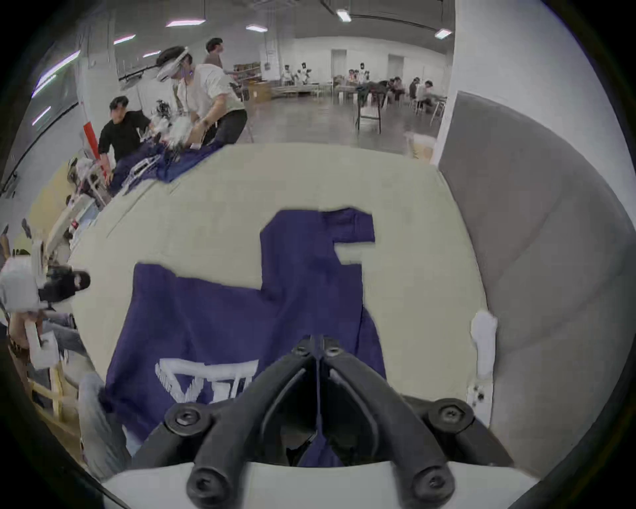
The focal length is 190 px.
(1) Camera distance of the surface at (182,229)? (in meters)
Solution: 0.470 meters.
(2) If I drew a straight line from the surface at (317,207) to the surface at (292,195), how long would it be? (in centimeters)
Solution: 9.2 centimeters.
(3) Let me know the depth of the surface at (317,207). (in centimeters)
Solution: 49.8 centimeters.
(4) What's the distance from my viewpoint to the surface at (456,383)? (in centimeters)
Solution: 22.7 centimeters.
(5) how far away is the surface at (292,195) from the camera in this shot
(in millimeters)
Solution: 534 millimeters.
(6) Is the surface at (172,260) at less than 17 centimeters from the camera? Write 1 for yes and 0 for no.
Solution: 0
